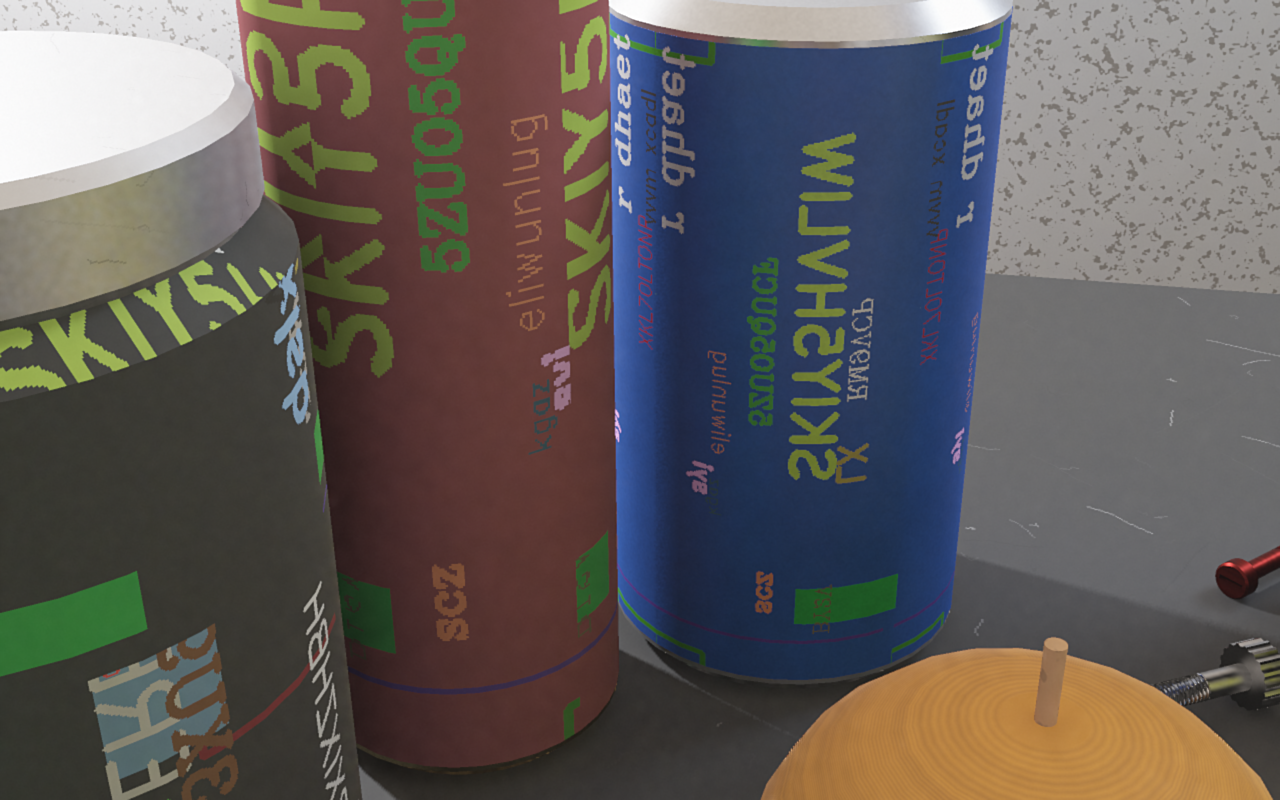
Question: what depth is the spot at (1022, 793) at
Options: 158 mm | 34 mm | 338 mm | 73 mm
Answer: 158 mm

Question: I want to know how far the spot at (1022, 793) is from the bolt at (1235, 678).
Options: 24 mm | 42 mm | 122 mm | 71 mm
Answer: 122 mm

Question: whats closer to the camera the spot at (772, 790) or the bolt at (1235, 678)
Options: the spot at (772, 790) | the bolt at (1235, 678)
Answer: the spot at (772, 790)

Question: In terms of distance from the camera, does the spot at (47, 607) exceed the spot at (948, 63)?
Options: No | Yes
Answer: No

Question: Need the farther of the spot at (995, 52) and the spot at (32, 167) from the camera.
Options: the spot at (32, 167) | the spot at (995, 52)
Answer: the spot at (995, 52)

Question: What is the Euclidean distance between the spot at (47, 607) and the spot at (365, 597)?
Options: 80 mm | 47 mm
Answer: 80 mm

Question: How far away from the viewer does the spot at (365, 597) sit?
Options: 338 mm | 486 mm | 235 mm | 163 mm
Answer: 235 mm

